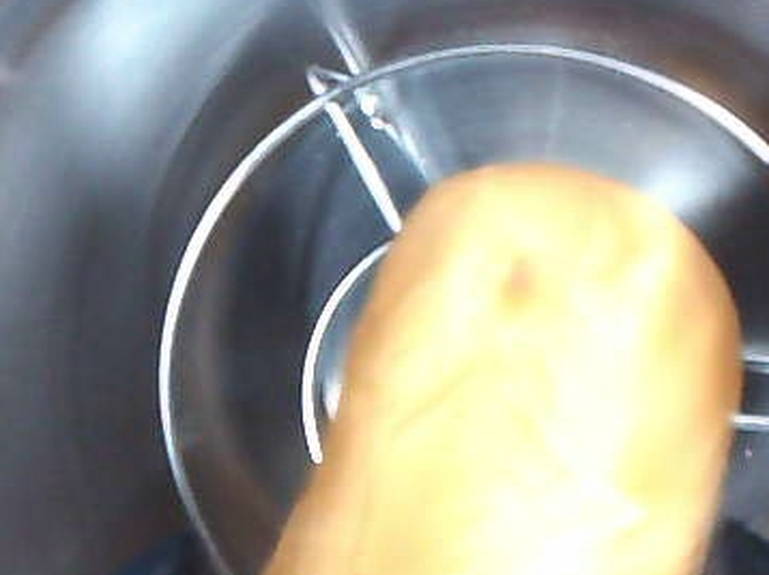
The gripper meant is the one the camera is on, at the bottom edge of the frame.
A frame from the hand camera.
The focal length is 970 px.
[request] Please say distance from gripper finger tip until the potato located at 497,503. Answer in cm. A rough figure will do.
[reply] 2
